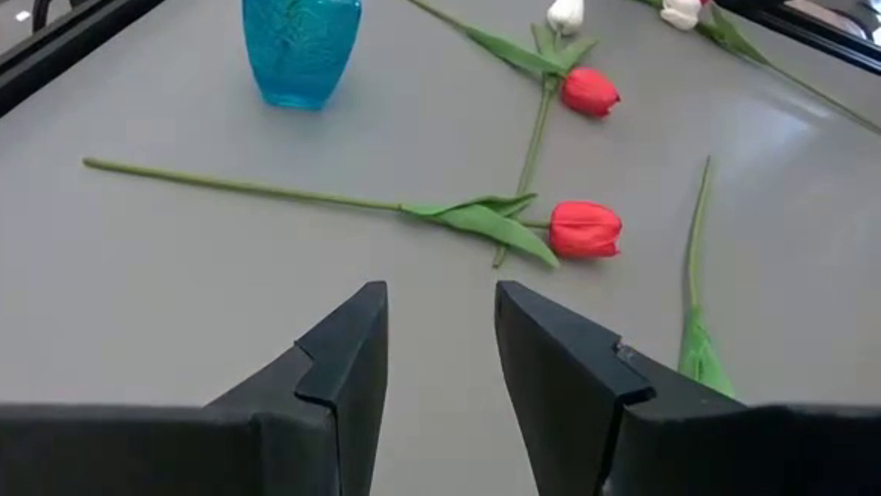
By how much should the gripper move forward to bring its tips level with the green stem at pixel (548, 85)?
13.5 in
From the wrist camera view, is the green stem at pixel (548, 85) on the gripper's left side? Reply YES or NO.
NO
